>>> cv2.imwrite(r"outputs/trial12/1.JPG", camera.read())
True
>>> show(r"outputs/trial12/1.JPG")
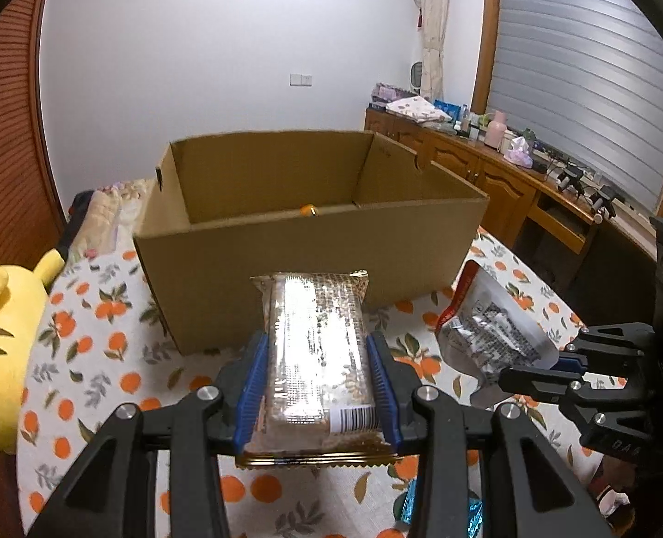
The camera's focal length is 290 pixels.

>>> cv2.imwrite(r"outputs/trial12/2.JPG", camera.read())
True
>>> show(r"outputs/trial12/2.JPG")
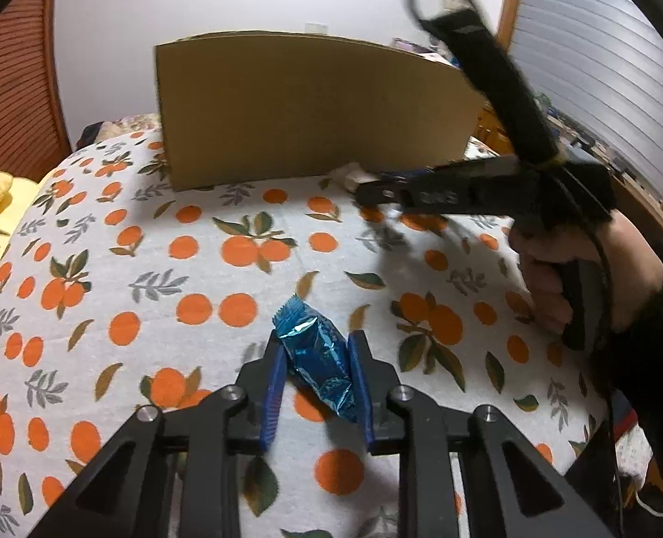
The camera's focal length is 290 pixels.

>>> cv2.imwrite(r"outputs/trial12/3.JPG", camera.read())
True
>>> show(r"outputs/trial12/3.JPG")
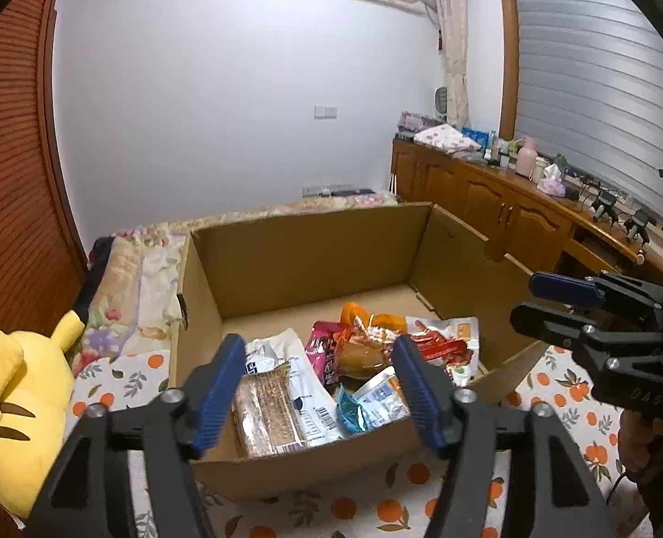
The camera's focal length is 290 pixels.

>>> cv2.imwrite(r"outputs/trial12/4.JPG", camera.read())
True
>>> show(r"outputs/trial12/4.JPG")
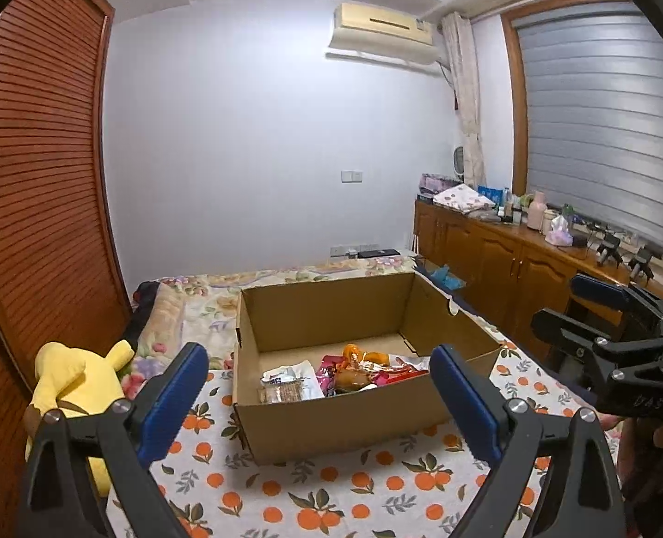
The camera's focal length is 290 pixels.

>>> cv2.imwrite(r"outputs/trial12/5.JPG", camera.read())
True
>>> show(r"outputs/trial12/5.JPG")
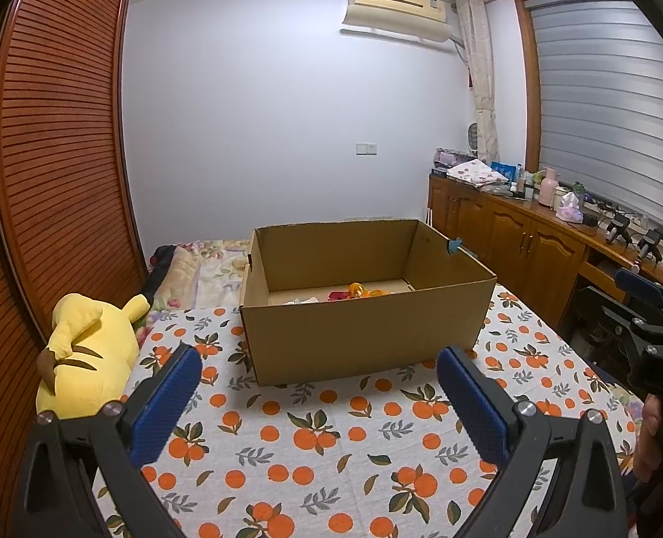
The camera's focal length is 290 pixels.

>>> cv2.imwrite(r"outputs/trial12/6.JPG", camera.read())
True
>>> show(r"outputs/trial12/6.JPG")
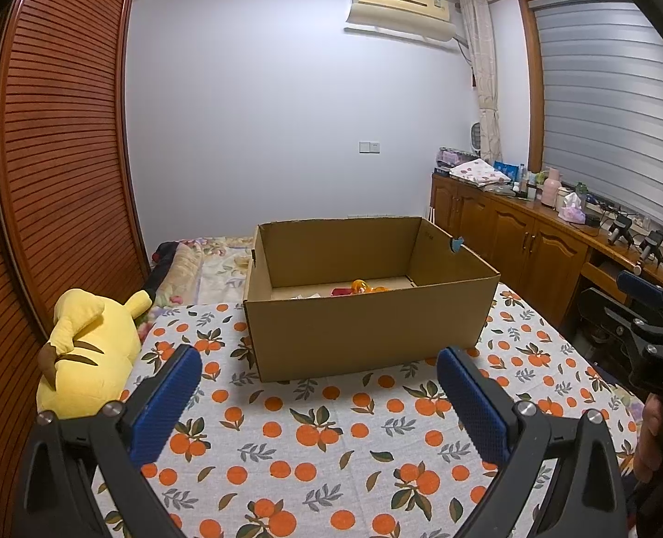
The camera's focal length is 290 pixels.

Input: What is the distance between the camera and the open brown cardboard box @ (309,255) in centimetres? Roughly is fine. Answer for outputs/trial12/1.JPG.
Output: 19 centimeters.
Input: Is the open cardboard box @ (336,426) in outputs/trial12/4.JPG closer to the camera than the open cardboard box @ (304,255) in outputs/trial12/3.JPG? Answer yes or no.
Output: Yes.
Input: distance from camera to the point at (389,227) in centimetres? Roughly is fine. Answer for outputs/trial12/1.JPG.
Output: 21 centimeters.
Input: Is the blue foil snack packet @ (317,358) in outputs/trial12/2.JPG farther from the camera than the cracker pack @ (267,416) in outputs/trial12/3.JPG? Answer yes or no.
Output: No.
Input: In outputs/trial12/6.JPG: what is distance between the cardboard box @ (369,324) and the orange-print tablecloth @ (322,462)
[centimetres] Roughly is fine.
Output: 15 centimeters.
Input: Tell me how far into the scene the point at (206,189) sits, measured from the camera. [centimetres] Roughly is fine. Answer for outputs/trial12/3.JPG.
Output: 177 centimeters.
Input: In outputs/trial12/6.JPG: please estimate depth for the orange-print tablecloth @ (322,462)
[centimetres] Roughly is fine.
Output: 23 centimeters.
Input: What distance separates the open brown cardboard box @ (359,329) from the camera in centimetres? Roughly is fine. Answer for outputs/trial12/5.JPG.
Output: 29 centimeters.
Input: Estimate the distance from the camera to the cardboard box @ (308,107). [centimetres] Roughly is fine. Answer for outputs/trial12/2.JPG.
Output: 19 centimeters.
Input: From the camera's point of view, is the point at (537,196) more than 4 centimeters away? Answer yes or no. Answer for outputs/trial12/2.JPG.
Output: Yes.
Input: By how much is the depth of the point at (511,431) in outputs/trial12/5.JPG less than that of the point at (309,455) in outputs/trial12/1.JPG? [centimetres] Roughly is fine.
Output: 3 centimeters.
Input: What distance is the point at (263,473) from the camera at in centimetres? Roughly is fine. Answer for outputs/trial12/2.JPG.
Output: 9 centimeters.
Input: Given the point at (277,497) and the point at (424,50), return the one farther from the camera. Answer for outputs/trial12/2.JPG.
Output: The point at (424,50).
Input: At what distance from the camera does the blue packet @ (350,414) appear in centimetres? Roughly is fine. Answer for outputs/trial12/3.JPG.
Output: 21 centimeters.
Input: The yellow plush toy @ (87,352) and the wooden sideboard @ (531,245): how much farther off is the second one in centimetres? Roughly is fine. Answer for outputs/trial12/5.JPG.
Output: 89 centimeters.
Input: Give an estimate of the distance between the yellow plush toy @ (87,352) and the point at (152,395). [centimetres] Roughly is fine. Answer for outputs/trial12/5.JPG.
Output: 55 centimeters.
